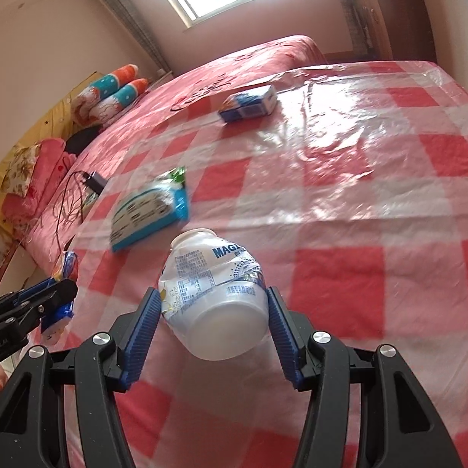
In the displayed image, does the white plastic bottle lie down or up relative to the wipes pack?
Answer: down
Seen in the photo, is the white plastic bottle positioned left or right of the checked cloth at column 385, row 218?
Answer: left
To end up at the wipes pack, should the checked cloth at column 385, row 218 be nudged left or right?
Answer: left
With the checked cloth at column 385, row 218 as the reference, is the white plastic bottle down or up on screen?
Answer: down
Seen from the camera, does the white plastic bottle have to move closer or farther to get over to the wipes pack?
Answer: farther
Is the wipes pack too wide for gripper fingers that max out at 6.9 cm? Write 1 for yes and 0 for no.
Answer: 0
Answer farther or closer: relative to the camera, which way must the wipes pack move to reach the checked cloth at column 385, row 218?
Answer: closer
